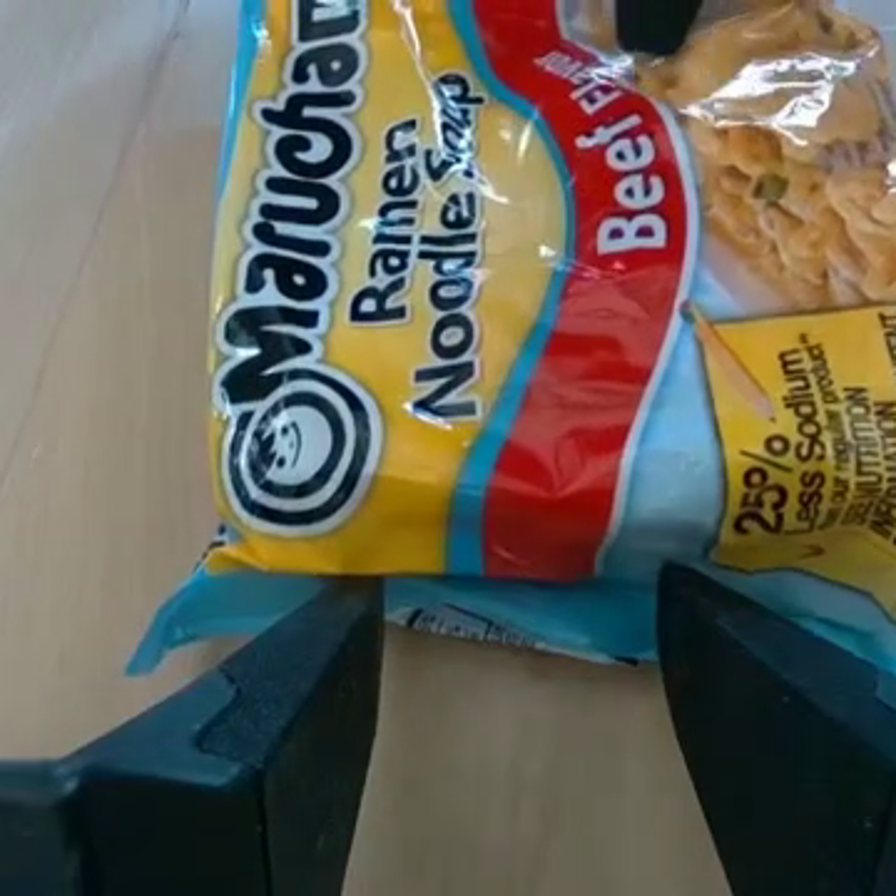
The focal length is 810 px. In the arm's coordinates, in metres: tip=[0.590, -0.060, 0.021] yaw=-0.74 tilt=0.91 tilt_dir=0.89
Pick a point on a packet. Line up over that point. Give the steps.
Packet: pixel (593, 369)
Where the gripper would land: (517, 596)
Offset right in the image ≈ 0.011 m
Offset up in the image ≈ 0.021 m
Image right, in the arm's axes = (cos(yaw), sin(yaw)) = (cos(-0.74), sin(-0.74)) = (0.738, -0.674)
Image up, in the arm's axes = (-sin(yaw), cos(yaw)) = (0.674, 0.738)
Move = offset right × image right + offset up × image up = 0.011 × (0.738, -0.674) + 0.021 × (0.674, 0.738) = (0.022, 0.008) m
Target = tip + move = (0.590, -0.060) + (0.022, 0.008) = (0.612, -0.052) m
Length of the move = √(0.022² + 0.008²) = 0.023 m
Already lined up (within 0.02 m)? 0.023 ≥ 0.02, so no
